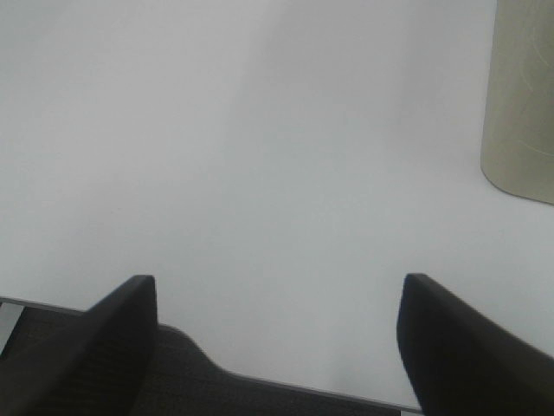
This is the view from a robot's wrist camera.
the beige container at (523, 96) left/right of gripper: right
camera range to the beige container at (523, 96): 32.4cm
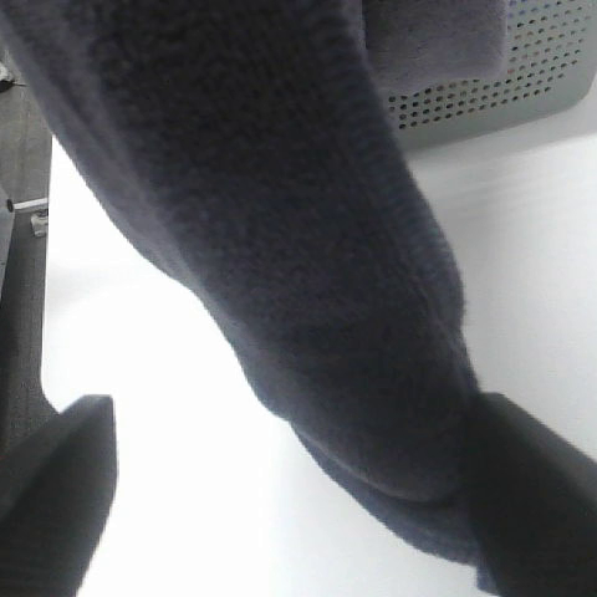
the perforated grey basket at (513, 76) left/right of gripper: right
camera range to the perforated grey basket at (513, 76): 49.0cm
